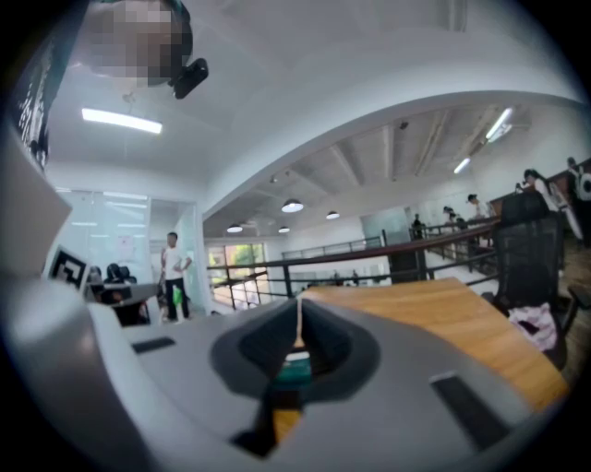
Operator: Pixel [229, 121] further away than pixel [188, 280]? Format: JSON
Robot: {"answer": false}
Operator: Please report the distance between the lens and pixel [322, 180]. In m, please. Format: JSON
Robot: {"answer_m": 5.36}
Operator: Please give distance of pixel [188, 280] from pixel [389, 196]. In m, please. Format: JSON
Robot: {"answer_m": 7.94}
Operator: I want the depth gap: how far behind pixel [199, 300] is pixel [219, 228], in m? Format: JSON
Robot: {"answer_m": 3.14}
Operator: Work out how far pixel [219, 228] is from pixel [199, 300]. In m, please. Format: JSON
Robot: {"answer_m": 3.79}
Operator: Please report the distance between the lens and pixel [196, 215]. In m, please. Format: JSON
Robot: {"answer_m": 2.51}
